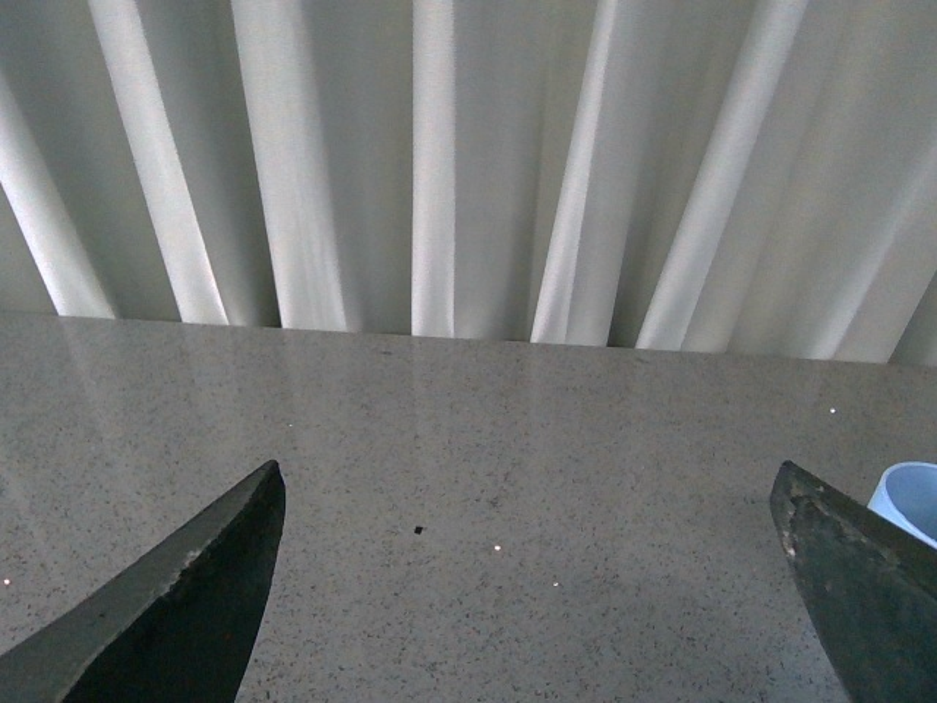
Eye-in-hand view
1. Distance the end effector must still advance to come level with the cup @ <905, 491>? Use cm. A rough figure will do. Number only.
19
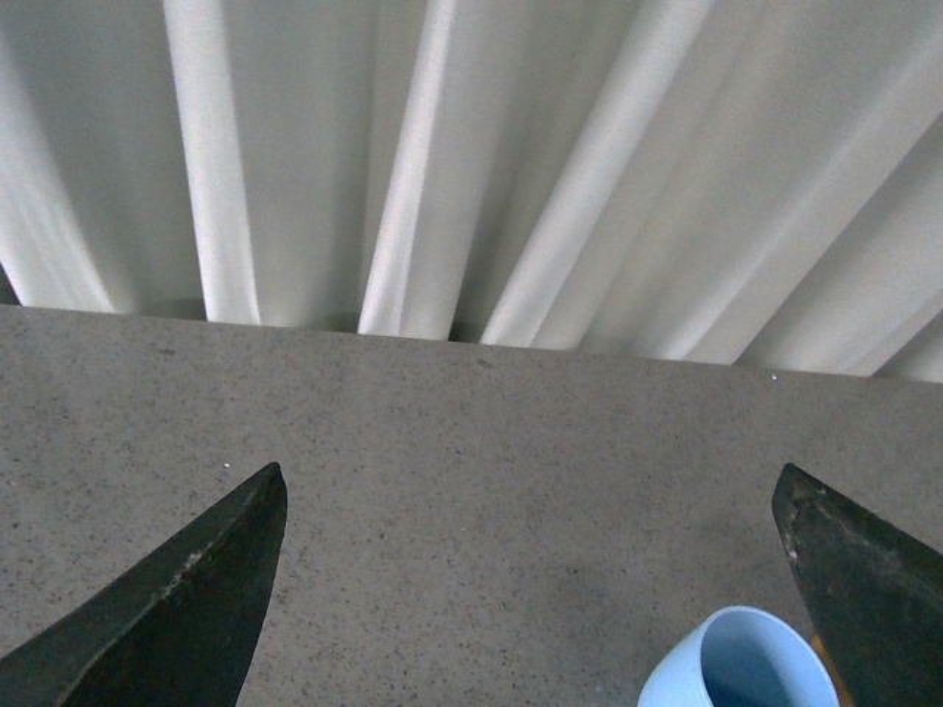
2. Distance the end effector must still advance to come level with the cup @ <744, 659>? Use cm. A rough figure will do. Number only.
13
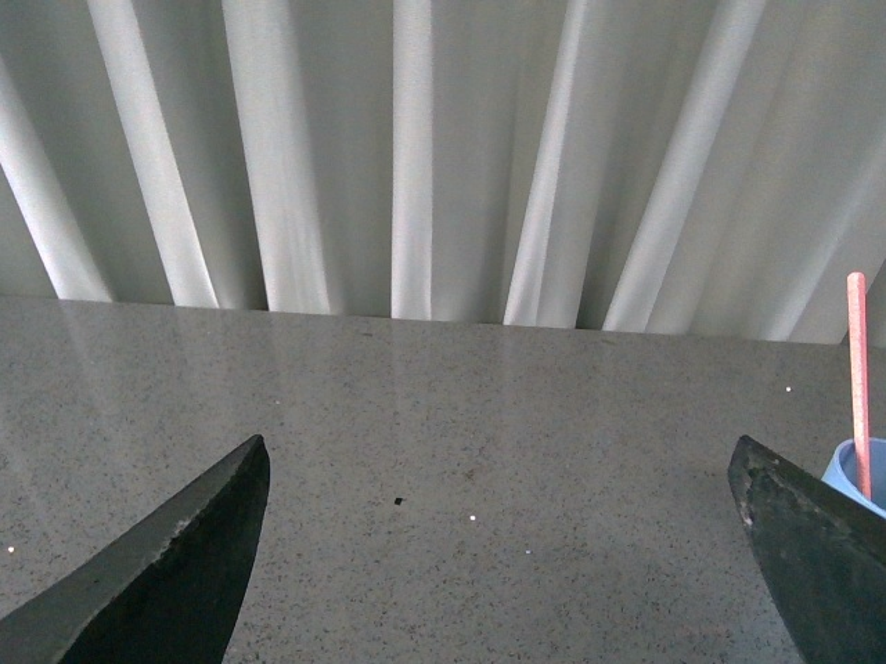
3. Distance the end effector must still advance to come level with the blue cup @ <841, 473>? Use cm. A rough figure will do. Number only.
17
